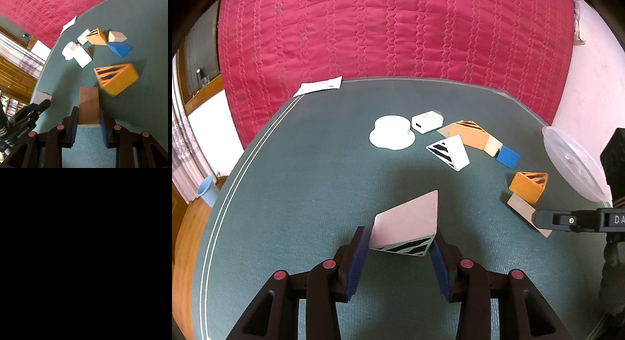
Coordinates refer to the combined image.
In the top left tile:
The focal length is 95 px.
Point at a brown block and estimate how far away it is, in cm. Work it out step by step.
Pixel: (88, 106)
Edges: (78, 106), (99, 106)
Size in the image = 99 − 78 = 21 px
Real size ≈ 2.7 cm
Depth = focal length × real size ÷ size in the image = 95 × 2.7 ÷ 21 = 12.2 cm
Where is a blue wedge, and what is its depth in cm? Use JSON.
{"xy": [119, 49], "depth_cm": 13.1}
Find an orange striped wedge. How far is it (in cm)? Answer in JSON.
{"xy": [116, 79], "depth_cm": 10.0}
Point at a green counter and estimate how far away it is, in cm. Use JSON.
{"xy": [157, 111], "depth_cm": 7.6}
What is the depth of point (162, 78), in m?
0.083
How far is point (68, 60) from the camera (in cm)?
26.8
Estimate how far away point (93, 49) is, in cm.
20.2
